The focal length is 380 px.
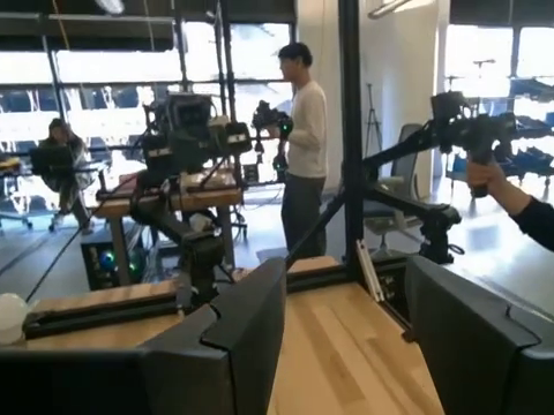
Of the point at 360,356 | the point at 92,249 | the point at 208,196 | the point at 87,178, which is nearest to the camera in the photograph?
the point at 360,356

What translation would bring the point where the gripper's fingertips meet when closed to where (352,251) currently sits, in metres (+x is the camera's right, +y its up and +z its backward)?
(0.165, -0.088, -0.791)

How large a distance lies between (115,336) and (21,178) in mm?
3782

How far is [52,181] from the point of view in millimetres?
3738

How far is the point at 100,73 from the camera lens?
4.34m

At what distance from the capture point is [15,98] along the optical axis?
4190mm

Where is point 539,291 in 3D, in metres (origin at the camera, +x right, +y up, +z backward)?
(1.843, -0.588, -2.432)

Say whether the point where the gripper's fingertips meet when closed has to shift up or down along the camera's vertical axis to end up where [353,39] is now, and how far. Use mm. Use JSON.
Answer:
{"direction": "up", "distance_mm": 379}

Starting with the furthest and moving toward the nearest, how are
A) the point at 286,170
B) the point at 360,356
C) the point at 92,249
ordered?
1. the point at 92,249
2. the point at 286,170
3. the point at 360,356

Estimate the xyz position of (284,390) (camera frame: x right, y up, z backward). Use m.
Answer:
(0.013, -0.285, -0.579)

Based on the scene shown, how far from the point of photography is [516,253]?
3087 millimetres

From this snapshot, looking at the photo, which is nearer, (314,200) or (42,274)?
(314,200)

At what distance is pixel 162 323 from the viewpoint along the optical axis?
81.7cm

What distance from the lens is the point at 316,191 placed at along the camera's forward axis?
2.37 meters

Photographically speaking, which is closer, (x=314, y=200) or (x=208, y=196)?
(x=208, y=196)

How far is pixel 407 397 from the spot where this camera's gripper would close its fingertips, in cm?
53.1

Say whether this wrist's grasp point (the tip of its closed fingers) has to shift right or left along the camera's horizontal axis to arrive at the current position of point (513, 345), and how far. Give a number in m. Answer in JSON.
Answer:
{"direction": "right", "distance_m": 0.017}

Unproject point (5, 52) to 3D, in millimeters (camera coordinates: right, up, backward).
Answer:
(-2828, 1625, -4200)

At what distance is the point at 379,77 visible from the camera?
4.77m

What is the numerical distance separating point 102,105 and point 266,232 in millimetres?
2389

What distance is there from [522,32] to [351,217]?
5.17 m

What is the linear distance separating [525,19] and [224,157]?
547.4cm

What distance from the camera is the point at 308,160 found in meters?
2.29

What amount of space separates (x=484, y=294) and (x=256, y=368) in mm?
50

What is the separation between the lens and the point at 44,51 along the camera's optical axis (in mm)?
4220

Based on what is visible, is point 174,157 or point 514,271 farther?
point 514,271

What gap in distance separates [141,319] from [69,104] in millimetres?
4221
